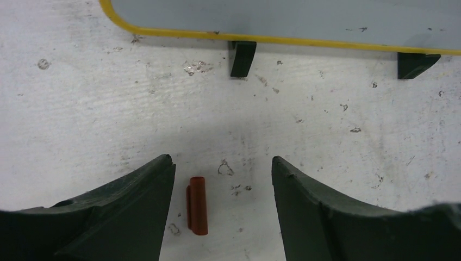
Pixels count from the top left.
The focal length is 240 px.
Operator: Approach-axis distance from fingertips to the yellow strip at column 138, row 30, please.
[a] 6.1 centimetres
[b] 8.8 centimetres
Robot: a
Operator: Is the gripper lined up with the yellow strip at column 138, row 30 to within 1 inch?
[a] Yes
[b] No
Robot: b
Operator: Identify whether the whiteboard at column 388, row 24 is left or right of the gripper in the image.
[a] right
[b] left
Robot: a
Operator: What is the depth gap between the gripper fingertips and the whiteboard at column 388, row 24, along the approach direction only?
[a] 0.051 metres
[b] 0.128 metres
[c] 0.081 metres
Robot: c
